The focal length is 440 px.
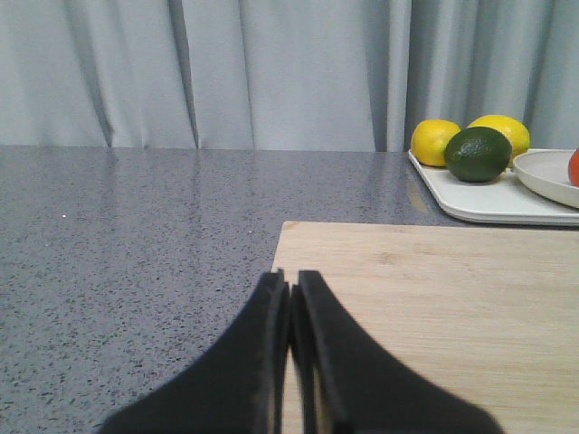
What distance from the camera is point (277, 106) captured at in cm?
67.9

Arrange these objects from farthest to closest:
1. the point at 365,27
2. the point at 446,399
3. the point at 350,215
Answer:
the point at 365,27, the point at 350,215, the point at 446,399

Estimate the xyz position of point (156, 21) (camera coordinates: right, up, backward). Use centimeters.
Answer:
(-19.0, 24.9, -63.4)

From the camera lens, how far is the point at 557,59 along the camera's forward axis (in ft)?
2.199

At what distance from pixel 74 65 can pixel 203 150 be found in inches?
8.82

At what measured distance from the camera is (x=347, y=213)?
0.447 m

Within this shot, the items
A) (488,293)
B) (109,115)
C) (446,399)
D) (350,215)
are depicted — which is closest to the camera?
(446,399)

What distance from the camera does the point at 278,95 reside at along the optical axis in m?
0.672

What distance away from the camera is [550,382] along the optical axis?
20.9 centimetres

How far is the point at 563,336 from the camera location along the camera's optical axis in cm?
24.0

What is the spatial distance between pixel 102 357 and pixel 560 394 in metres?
0.229

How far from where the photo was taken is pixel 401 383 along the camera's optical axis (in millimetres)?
68

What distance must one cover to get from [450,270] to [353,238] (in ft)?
0.256

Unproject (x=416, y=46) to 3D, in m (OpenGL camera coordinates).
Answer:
(0.188, 0.225, -0.666)

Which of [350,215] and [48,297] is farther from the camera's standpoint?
[350,215]

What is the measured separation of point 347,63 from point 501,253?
0.405 meters

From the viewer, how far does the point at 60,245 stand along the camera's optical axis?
1.250ft

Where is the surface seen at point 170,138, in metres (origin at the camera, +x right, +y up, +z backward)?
(-0.189, 0.092, -0.703)

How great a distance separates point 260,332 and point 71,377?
19.2cm

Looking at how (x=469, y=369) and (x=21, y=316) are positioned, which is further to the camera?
(x=21, y=316)

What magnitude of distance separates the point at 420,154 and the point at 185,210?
0.320 metres

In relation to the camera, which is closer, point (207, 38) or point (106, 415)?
point (106, 415)

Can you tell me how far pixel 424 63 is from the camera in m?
0.678
